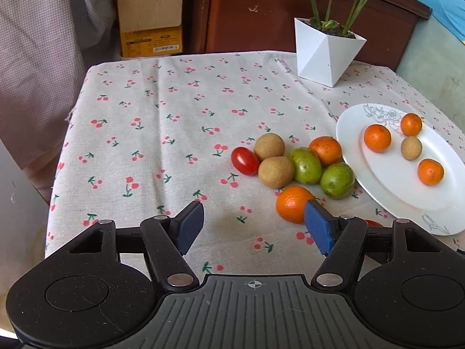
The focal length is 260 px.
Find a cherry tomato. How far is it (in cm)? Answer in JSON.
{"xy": [244, 160], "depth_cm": 20.6}
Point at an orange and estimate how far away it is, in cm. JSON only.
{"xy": [291, 200], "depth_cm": 17.6}
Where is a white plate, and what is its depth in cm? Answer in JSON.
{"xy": [443, 209], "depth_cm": 20.8}
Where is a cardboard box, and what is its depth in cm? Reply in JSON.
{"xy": [149, 18], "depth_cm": 39.9}
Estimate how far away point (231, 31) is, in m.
0.357
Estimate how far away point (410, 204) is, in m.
0.210
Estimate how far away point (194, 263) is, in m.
0.148
